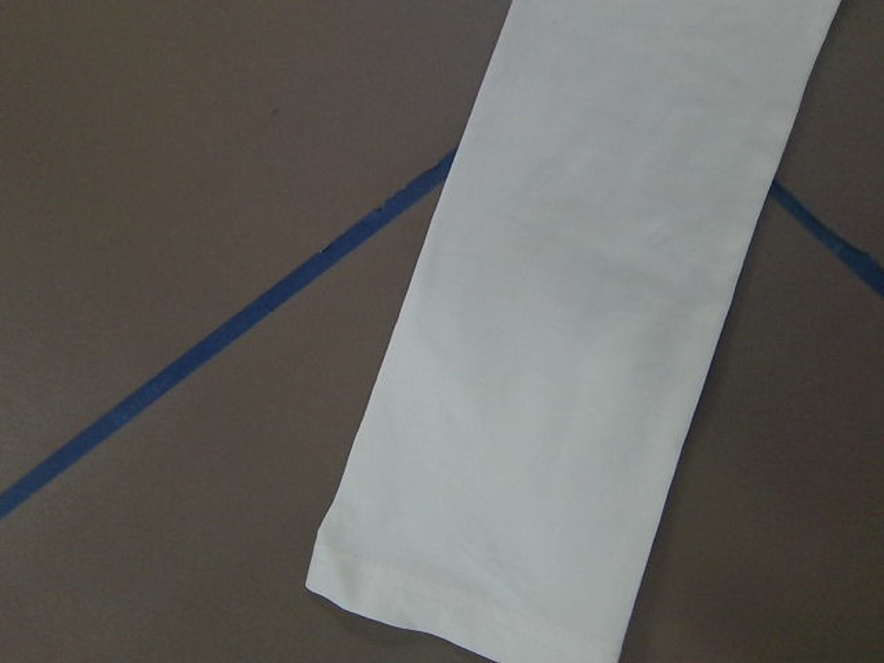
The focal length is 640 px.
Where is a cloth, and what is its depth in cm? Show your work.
Pixel: (489, 525)
Opposite edges: (423, 248), (715, 347)
Size in the image = sqrt((715 - 423)**2 + (347 - 248)**2) = 308 px
Actual size ~ 12.6 cm
Depth = focal length * actual size / size in the image = 640 * 12.6 / 308 = 26.2 cm
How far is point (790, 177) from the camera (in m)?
0.27
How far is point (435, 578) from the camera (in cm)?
24.4
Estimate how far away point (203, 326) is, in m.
0.28
